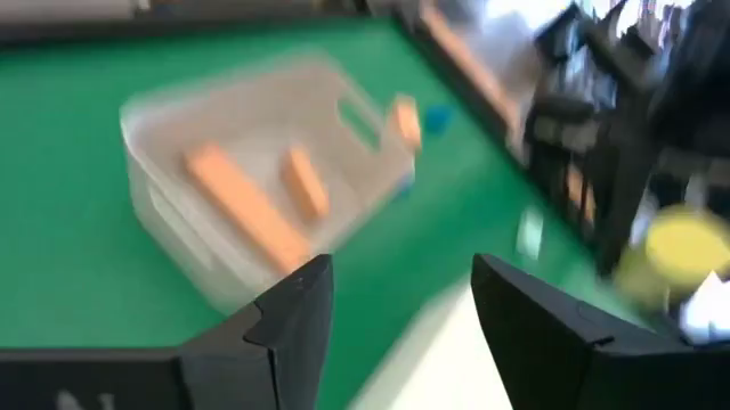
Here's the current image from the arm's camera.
(1) In this picture, how far from the camera is the point at (x=647, y=147)?
Solution: 19.5 cm.
(2) What distance separates the point at (x=551, y=325) from the camera?
Solution: 6.5 cm.
(3) What is the distance between the camera and the point at (x=435, y=158)?
Solution: 47.5 cm.
